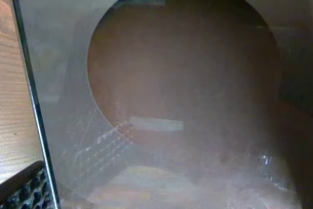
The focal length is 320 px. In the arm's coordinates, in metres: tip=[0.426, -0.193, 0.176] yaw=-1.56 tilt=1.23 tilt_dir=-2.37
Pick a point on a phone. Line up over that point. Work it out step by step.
Phone: at (184, 89)
Spot straight below the gripper: (183, 180)
Error right in the image ≈ 0.018 m
Error up in the image ≈ 0.026 m
Image right, in the arm's axes = (cos(yaw), sin(yaw)) = (cos(-1.56), sin(-1.56)) = (0.011, -1.000)
Image up, in the arm's axes = (-sin(yaw), cos(yaw)) = (1.000, 0.011)
Move = error right * image right + error up * image up = 0.018 * (0.011, -1.000) + 0.026 * (1.000, 0.011) = (0.026, -0.018) m
New position = tip + move = (0.426, -0.193) + (0.026, -0.018) = (0.452, -0.211) m
Length of the move = sqrt(0.026^2 + (-0.018)^2) = 0.032 m
Lined up already (within 0.02 m)? 0.032 >= 0.02, so no
